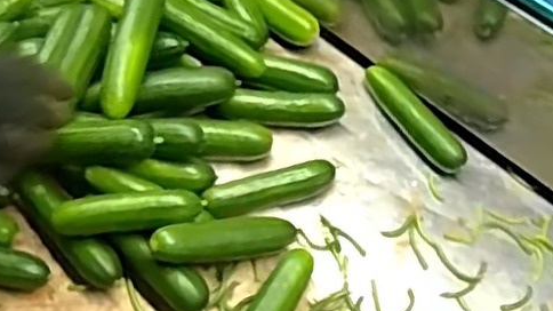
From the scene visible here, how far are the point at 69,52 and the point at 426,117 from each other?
0.986 feet

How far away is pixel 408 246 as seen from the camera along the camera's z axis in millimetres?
576

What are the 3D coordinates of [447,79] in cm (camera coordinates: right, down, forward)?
(15.2, -6.8, 64.3)

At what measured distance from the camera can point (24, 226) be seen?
540 mm

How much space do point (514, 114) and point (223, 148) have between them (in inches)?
10.71

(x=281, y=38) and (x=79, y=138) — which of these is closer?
(x=79, y=138)

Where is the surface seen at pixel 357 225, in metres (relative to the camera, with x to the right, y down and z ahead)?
(0.065, 0.057, 0.581)

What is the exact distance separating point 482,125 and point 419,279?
6.11 inches

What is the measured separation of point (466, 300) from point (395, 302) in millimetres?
56

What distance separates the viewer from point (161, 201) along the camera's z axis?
1.667ft

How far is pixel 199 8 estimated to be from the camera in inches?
24.85

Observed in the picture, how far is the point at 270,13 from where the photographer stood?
67.4 cm

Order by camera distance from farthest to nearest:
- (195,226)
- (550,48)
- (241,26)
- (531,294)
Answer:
(550,48) → (241,26) → (531,294) → (195,226)

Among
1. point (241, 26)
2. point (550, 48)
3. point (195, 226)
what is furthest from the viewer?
point (550, 48)

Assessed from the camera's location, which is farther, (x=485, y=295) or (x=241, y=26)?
(x=241, y=26)

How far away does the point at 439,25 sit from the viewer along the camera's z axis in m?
0.680

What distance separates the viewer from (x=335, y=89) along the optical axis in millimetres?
633

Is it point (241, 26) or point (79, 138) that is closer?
point (79, 138)

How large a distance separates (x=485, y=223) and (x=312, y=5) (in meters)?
0.256

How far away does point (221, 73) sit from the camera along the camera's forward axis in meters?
0.590

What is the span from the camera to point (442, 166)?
619mm

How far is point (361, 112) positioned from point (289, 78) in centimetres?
7.5

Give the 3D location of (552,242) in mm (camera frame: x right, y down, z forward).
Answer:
(224, 71, 592)
